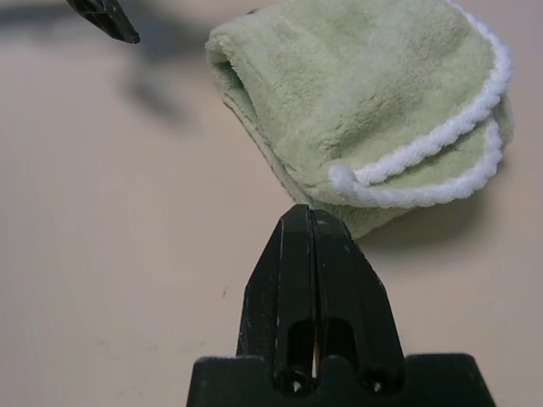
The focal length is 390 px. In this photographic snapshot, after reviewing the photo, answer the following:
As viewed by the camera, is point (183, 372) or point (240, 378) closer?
point (240, 378)

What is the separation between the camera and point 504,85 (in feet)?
0.595

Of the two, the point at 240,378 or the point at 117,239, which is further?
the point at 117,239

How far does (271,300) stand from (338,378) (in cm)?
2.3

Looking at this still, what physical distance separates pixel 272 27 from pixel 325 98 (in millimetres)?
63

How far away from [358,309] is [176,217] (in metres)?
0.136

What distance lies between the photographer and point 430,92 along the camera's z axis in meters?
0.188

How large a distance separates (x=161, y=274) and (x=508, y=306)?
0.157 meters

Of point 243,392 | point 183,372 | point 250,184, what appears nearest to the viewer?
point 243,392

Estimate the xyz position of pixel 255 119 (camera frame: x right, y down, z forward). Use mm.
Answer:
(-10, -50, 233)

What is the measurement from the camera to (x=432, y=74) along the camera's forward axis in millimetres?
190

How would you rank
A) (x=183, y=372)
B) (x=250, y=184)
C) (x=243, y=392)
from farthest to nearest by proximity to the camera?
(x=250, y=184), (x=183, y=372), (x=243, y=392)

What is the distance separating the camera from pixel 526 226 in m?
0.201

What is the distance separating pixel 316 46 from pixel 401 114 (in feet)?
0.204

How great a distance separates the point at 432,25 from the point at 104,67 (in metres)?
0.208

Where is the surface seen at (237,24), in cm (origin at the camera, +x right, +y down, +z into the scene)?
(-2.0, -10.4, 22.3)

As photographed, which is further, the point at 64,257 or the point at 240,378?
the point at 64,257

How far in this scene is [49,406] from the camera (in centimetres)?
14.6

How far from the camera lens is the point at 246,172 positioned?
21.6 cm

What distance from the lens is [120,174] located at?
21.1 cm

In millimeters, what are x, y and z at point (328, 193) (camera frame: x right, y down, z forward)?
(24, -4, 164)

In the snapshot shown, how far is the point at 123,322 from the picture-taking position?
16.6 centimetres

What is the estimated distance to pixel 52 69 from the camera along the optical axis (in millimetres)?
261
